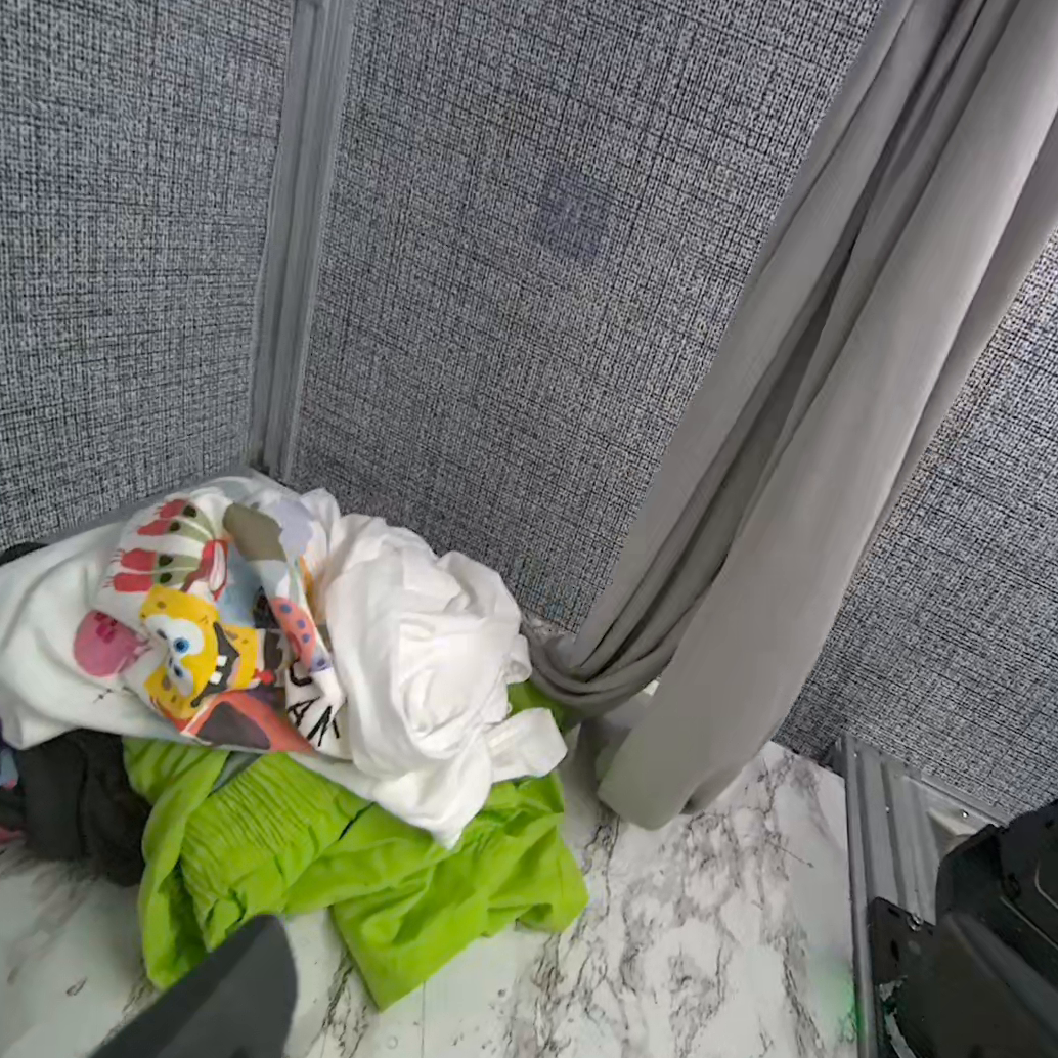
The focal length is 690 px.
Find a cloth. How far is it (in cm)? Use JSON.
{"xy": [1020, 31], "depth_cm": 27.3}
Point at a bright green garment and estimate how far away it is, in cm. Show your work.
Position in the image: (283, 845)
Opposite edges: (147, 862), (585, 901)
Apparent span = sqrt((585 - 147)^2 + (901 - 862)^2) = 440 px
Actual span ≈ 24.5 cm
Depth = focal length * actual span / apparent span = 690 * 24.5 / 440 = 38.4 cm
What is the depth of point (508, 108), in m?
0.62
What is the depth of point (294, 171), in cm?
67.1
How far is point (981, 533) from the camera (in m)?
0.65
